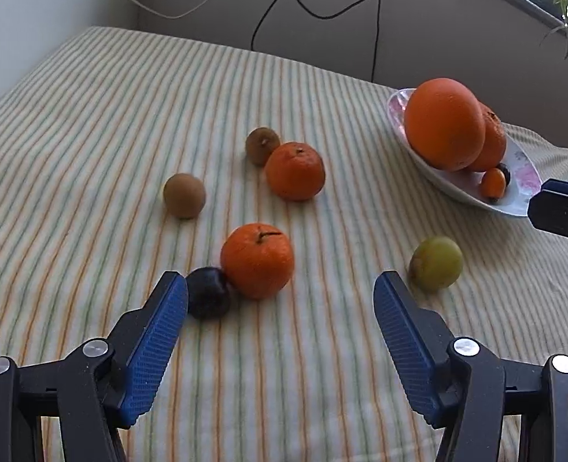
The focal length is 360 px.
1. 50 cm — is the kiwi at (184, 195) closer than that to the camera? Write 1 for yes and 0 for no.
1
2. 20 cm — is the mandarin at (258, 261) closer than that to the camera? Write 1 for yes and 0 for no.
1
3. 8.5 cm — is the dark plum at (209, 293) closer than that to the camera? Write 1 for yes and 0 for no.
0
